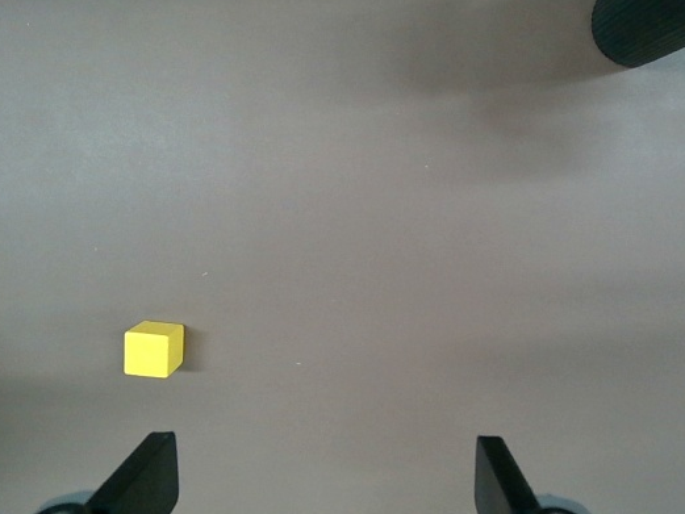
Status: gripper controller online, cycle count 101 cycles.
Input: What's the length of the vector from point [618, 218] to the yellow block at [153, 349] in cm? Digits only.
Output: 53.9
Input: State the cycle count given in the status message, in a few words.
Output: 101 cycles
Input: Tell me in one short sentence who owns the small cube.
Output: I can't tell who owns it from the photo.
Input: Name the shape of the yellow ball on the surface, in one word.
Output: Cube
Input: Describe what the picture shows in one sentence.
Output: A small yellow cube sits on a plain grey surface, with two black gripper fingers at the bottom edge and part of a dark, ribbed, rounded object in the top right corner.
